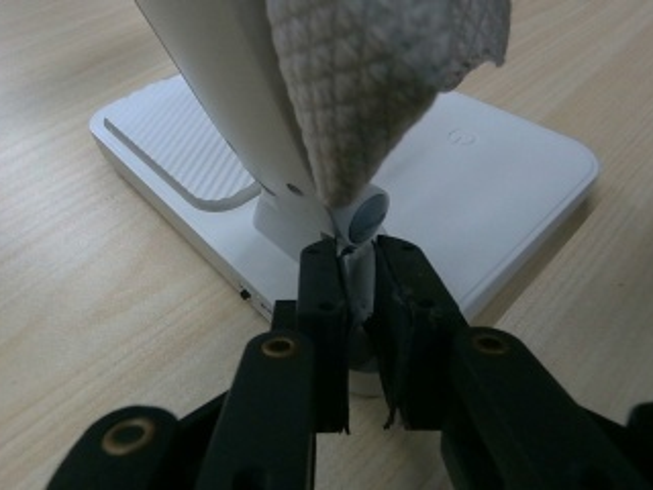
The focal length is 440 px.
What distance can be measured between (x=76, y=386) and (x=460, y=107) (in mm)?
166

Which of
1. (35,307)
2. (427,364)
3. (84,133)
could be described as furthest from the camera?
(84,133)

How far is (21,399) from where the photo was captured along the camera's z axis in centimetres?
12.5

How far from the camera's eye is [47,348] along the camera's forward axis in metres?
0.136

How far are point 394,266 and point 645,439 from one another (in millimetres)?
48

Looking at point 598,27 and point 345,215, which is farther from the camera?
point 598,27

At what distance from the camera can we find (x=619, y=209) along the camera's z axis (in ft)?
0.503

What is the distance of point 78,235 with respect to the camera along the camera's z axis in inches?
6.58

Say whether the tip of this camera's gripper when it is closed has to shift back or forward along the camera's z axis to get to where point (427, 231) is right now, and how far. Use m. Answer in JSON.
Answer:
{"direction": "forward", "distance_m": 0.019}

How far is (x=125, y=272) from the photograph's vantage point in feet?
0.502

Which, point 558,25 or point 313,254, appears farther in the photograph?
point 558,25

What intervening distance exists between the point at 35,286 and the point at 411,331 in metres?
0.141

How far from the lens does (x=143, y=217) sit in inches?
6.73

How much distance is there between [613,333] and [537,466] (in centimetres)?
10.3

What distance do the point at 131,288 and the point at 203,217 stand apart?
0.035 m

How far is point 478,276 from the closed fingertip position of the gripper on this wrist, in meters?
0.033

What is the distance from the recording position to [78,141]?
20.9cm

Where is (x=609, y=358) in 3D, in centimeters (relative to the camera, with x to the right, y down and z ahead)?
(7.6, 3.1, 11.9)

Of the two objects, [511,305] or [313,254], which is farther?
[511,305]

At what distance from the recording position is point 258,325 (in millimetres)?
134

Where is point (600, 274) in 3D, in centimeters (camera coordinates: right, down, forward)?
(8.5, 0.9, 13.7)

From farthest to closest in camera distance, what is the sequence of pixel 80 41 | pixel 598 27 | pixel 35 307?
pixel 80 41 > pixel 598 27 > pixel 35 307

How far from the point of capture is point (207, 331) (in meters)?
0.135

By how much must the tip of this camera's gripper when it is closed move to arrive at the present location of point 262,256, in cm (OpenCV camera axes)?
(-2.7, -0.4, 1.2)

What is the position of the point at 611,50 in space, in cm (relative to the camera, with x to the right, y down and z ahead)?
(14.4, -9.8, 22.2)

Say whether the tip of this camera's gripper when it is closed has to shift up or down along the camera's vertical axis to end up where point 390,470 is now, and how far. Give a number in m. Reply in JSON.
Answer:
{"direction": "down", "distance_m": 0.046}

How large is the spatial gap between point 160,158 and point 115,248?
0.037m
